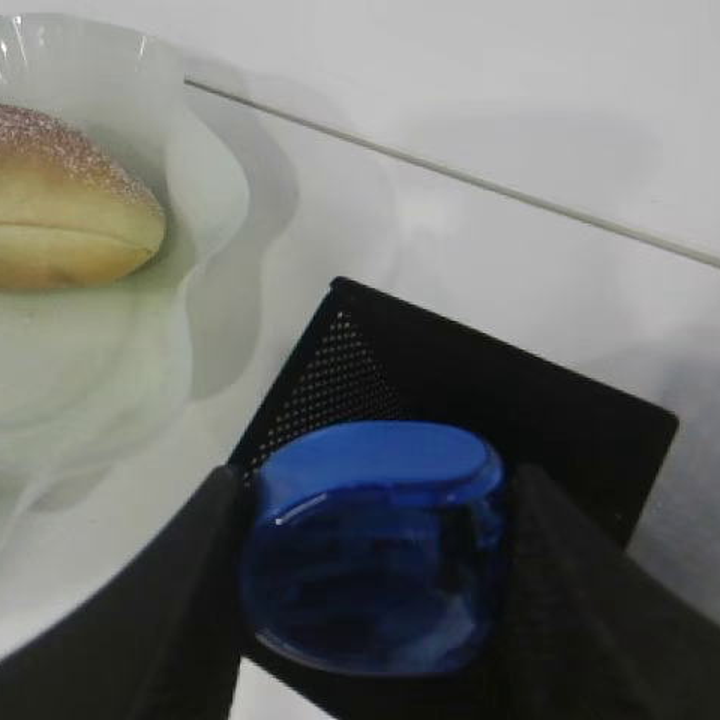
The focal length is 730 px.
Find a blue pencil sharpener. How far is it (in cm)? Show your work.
Location: (372, 566)
Endpoints: (368, 674), (377, 422)
Size in pixels = √((377 - 368)² + (674 - 422)²) = 252 px
Actual size ≈ 3.7 cm
Depth = focal length · actual size / size in pixels = 730 · 3.7 / 252 = 10.7 cm
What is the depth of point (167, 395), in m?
0.237
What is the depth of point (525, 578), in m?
0.098
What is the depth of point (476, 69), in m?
0.303
